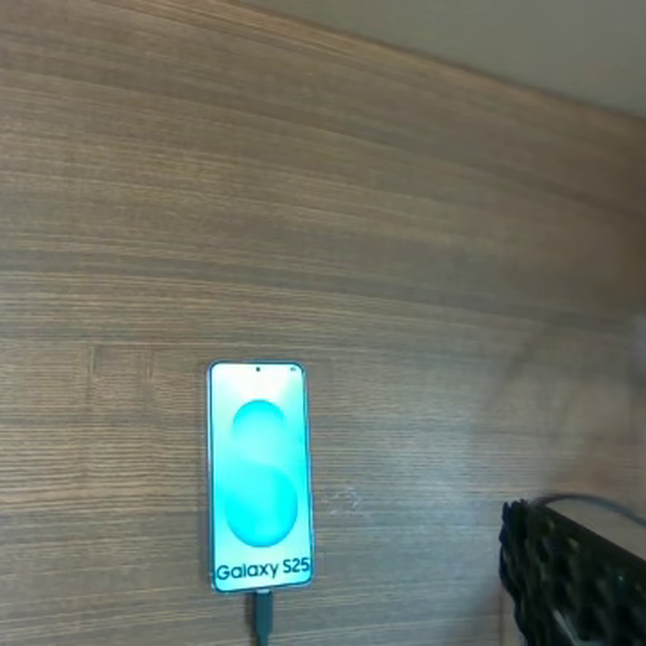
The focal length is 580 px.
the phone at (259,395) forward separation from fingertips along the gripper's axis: 26.2 centimetres
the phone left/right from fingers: right 1.2 centimetres
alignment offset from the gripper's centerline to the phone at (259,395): right 1.2 centimetres, down 14.4 centimetres
